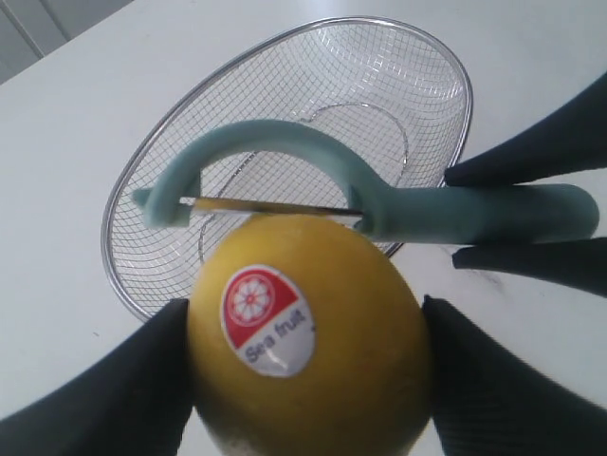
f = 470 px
basket visible? yep
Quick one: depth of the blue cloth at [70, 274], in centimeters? not in the image
